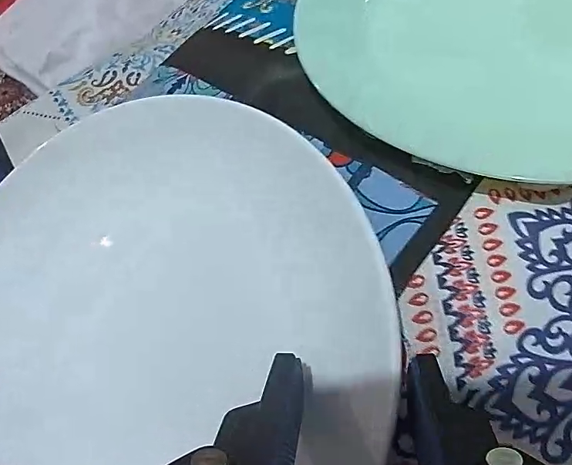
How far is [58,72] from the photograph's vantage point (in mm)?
527

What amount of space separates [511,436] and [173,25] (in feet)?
1.23

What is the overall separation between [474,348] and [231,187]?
89 mm

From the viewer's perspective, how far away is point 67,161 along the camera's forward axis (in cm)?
18.2

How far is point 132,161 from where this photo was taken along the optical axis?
0.570 ft

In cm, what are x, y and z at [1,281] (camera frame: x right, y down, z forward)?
(-12.3, 1.9, 17.7)

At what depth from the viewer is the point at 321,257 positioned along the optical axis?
0.425 feet

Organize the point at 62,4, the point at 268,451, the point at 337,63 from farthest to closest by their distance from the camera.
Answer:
the point at 62,4
the point at 337,63
the point at 268,451

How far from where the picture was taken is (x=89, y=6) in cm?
53.8

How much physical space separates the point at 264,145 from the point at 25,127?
0.21 metres

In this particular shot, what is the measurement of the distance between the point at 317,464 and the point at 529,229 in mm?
87

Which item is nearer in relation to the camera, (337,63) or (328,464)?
(328,464)

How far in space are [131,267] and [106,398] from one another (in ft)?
0.15

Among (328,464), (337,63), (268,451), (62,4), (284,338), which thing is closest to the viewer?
(268,451)

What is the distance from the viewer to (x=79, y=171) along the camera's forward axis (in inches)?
7.10

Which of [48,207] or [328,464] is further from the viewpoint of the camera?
[48,207]

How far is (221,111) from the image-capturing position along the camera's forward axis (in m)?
0.16

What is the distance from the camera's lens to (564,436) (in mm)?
89

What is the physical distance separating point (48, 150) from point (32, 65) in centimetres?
46.1

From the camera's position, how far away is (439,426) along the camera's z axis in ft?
0.28

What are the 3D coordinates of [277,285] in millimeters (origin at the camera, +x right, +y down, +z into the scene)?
(-3, 15, 135)

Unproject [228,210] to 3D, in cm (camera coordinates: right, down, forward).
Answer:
(-1.8, -0.7, 15.2)

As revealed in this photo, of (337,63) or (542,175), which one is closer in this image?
(542,175)
